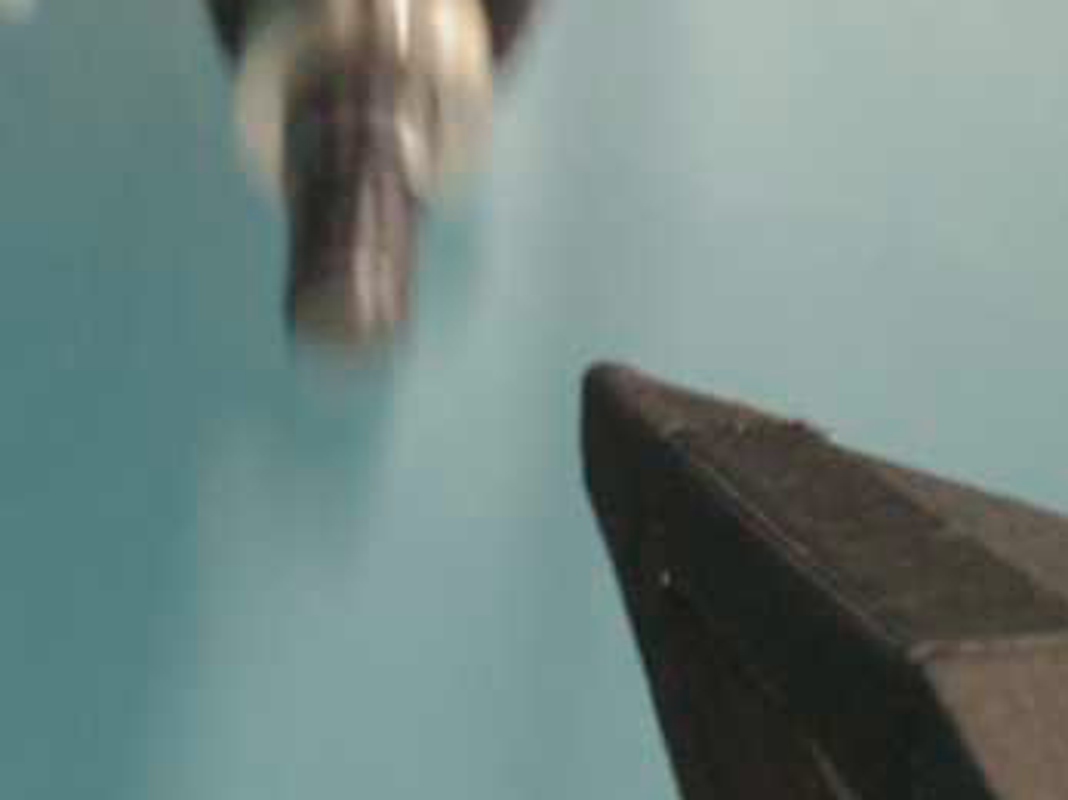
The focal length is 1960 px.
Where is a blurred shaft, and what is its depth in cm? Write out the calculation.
Pixel: (361, 164)
Edge pixels: (239, 56), (469, 153)
Apparent span = √((469 − 239)² + (153 − 56)²) = 250 px
Real span ≈ 2.3 cm
Depth = focal length × real span ÷ apparent span = 1960 × 2.3 ÷ 250 = 18.0 cm
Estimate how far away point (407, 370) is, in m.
0.27
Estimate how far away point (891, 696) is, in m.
0.08
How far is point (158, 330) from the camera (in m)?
0.27
